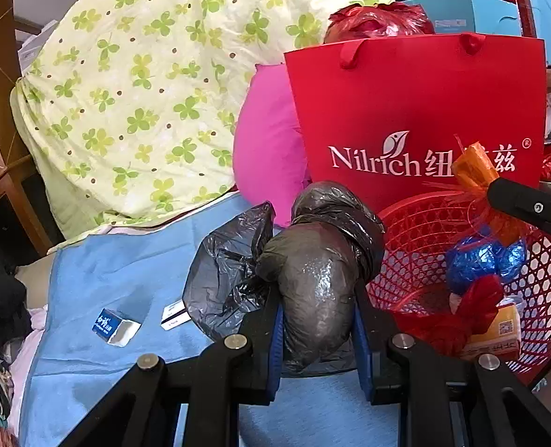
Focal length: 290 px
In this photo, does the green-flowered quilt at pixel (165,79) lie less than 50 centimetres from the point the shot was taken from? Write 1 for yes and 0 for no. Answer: 0
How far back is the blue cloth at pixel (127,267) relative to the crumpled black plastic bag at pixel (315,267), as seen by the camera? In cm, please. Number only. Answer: 58.7
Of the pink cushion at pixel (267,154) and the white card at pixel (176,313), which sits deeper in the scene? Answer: pink cushion
